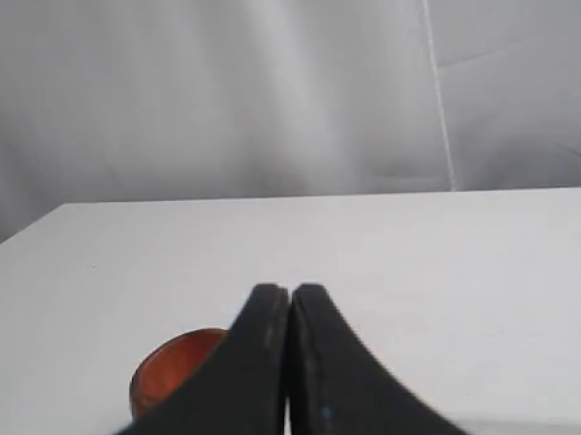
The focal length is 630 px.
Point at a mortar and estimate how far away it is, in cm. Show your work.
Location: (169, 369)
Edges: (129, 401), (212, 328)
Size in the image = √((212 - 129)² + (401 - 328)²) = 111 px
Actual size ≈ 8.5 cm
Distance = focal length × actual size / size in the image = 630 × 8.5 / 111 = 48.2 cm
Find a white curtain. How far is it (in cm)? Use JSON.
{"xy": [193, 46], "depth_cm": 99.0}
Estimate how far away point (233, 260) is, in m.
0.839
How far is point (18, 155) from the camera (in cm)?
130.1
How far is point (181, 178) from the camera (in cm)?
113.1
